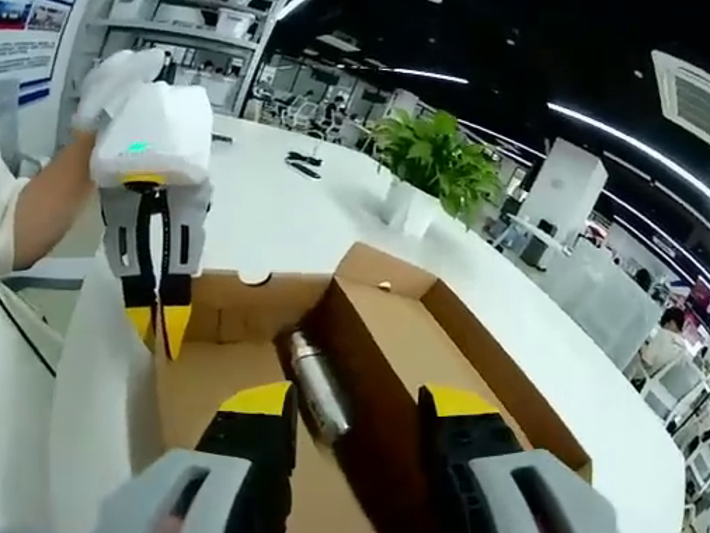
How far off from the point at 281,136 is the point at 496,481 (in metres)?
1.497

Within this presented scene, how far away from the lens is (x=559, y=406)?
0.385 m

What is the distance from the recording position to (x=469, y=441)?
0.232ft

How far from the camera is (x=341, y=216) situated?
69.5cm

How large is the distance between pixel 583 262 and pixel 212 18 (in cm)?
431.2

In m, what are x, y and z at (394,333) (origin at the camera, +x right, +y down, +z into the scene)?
(0.036, 0.060, 0.260)

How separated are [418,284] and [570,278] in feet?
2.916

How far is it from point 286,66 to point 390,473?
6199 millimetres

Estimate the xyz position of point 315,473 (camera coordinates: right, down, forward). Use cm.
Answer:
(-3.1, 16.9, 19.6)

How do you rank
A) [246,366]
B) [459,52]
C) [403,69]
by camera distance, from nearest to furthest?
1. [246,366]
2. [459,52]
3. [403,69]

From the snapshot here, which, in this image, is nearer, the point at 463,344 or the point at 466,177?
the point at 463,344

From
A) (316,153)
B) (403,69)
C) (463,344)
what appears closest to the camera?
(463,344)

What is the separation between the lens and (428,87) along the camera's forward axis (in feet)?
15.624

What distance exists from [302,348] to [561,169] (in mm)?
5789

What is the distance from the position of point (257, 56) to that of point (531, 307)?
2183 mm

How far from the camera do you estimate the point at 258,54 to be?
1612mm

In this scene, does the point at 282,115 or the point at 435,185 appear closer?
the point at 435,185

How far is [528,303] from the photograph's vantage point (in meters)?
0.737

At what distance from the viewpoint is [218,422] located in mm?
72

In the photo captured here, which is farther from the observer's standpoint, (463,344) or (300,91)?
(300,91)

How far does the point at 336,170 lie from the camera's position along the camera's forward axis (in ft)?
3.575

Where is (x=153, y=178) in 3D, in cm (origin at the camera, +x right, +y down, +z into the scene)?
(-9.7, -4.1, 11.4)

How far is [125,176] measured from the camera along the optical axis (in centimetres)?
10.1
